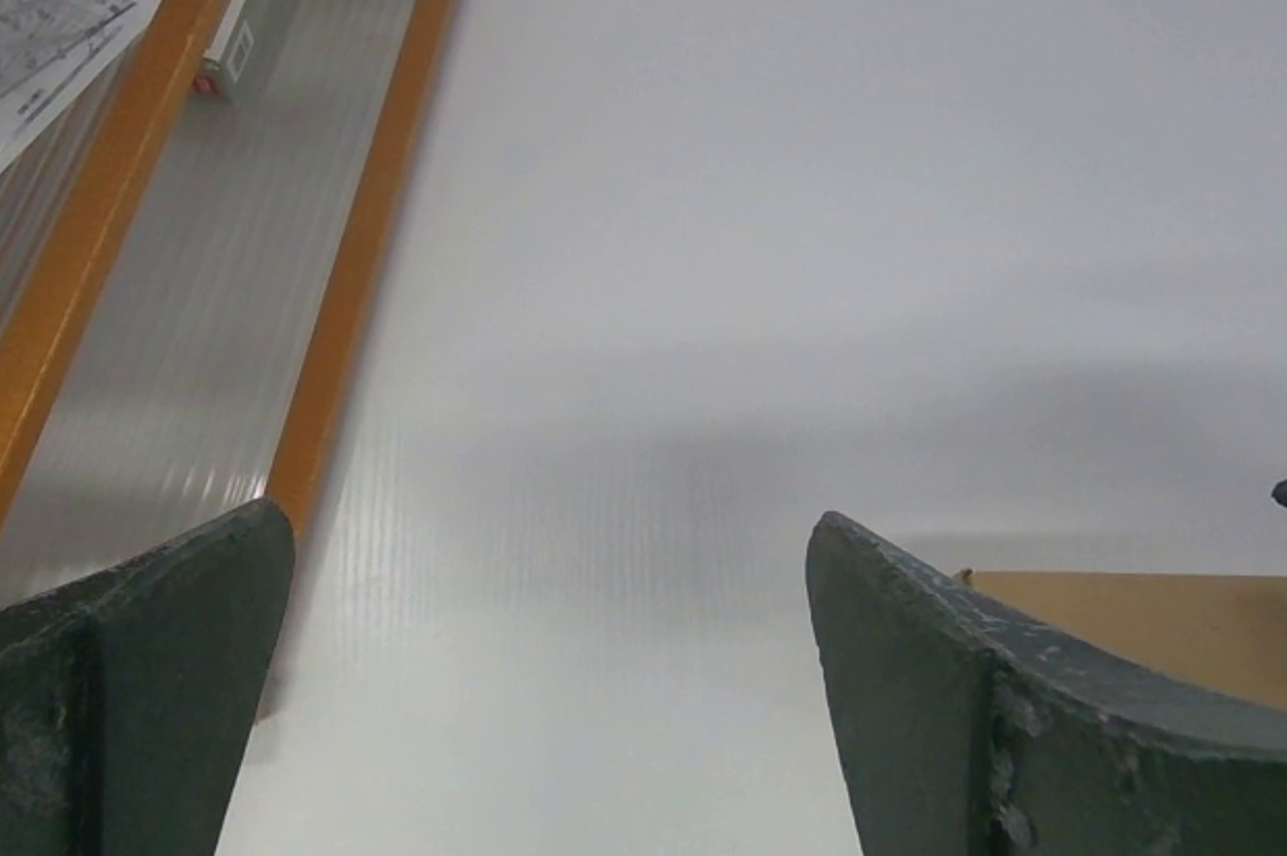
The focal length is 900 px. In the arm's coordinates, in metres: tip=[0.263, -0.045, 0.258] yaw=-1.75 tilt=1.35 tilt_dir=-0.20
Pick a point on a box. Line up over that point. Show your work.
Box: at (240, 55)
Spot straight below the gripper: (533, 723)
Error right in the picture ≈ -0.168 m
Error up in the picture ≈ 0.334 m
Picture right, in the arm's axes = (cos(yaw), sin(yaw)) = (cos(-1.75), sin(-1.75)) = (-0.178, -0.984)
Picture up, in the arm's axes = (-sin(yaw), cos(yaw)) = (0.984, -0.178)
Move = error right × picture right + error up × picture up = -0.168 × (-0.178, -0.984) + 0.334 × (0.984, -0.178) = (0.359, 0.106) m
Target = tip + move = (0.263, -0.045) + (0.359, 0.106) = (0.622, 0.061) m
Length of the move = √(0.359² + 0.106²) = 0.374 m
Lined up before moving (within 0.02 m)? 0.374 ≥ 0.02, so no
